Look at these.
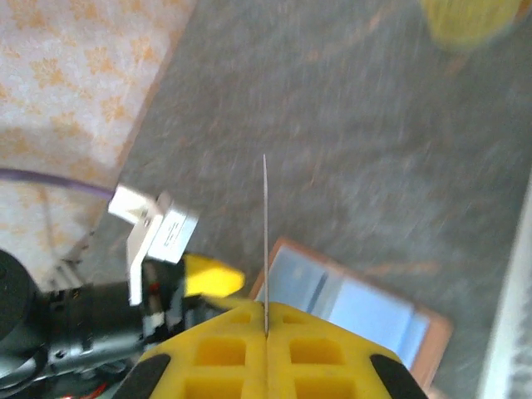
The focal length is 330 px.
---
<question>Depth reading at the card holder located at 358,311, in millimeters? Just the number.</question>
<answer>234</answer>
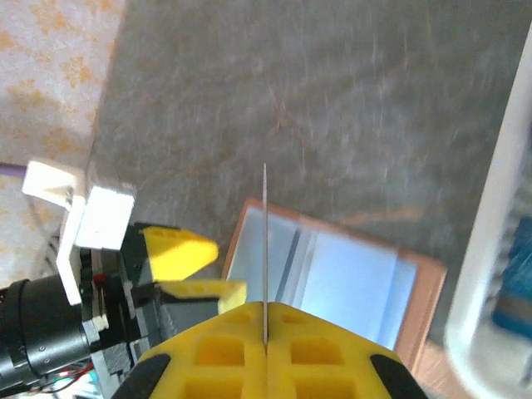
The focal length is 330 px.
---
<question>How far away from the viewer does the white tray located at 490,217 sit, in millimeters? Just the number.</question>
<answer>126</answer>
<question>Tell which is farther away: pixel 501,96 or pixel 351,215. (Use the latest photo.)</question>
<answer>pixel 351,215</answer>
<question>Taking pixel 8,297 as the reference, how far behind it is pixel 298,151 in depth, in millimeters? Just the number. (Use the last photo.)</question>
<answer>62</answer>
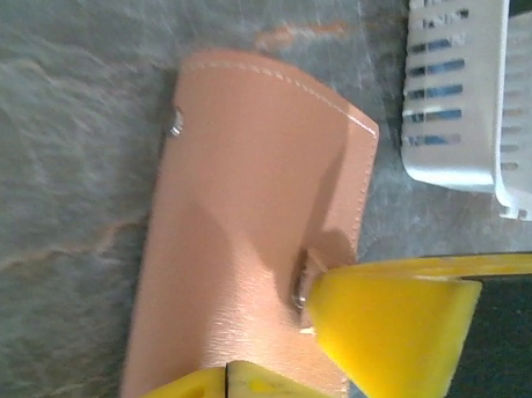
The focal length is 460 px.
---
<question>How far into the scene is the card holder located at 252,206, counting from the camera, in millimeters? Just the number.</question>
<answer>102</answer>
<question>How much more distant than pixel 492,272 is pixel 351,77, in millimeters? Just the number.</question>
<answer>74</answer>
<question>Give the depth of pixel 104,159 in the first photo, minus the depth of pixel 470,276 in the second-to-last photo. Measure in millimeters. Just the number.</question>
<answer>546</answer>
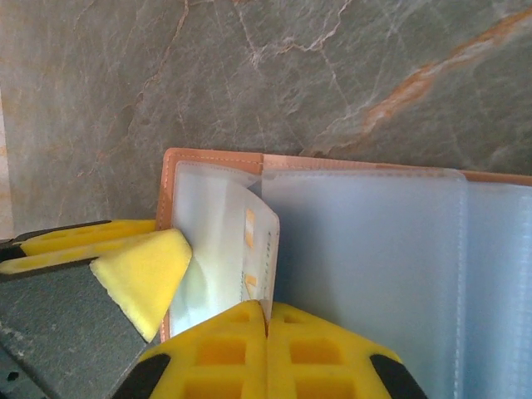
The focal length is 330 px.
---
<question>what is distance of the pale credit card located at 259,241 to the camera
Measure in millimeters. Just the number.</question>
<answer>97</answer>
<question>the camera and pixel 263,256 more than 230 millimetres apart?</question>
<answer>Nope</answer>
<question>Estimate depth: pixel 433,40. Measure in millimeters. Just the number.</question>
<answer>75</answer>
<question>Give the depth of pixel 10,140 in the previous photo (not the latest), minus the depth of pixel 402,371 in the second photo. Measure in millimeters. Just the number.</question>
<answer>22</answer>
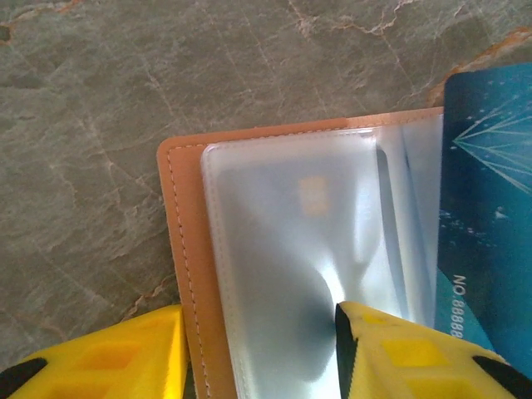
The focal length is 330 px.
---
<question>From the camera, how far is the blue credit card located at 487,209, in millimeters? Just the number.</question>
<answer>83</answer>
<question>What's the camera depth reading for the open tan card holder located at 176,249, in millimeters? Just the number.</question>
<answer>91</answer>
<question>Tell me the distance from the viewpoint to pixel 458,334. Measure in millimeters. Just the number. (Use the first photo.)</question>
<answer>202</answer>
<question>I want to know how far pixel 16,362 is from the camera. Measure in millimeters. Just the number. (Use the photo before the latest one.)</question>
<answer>99</answer>
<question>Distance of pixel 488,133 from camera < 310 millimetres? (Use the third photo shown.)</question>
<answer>Yep</answer>
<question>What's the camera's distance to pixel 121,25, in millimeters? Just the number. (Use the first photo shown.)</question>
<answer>650</answer>
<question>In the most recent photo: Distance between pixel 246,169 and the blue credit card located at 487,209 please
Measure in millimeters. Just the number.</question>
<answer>63</answer>
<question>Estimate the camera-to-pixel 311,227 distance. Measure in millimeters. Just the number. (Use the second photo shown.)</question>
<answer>224</answer>
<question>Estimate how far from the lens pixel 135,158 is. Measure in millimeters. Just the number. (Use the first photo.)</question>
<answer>593</answer>
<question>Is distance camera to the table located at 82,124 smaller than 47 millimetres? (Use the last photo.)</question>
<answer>Nope</answer>
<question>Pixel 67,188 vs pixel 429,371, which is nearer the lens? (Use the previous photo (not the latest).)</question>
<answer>pixel 429,371</answer>
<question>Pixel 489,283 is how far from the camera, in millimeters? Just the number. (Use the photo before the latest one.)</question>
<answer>65</answer>
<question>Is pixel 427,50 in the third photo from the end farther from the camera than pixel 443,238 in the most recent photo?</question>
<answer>Yep</answer>
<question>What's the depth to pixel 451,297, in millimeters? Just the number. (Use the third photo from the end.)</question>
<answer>92</answer>
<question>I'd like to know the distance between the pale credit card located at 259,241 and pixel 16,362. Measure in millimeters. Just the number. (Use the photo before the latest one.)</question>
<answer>83</answer>
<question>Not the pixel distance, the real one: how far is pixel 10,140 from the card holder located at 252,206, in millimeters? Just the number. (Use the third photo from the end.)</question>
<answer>51</answer>
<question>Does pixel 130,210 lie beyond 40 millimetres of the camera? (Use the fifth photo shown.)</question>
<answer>Yep</answer>
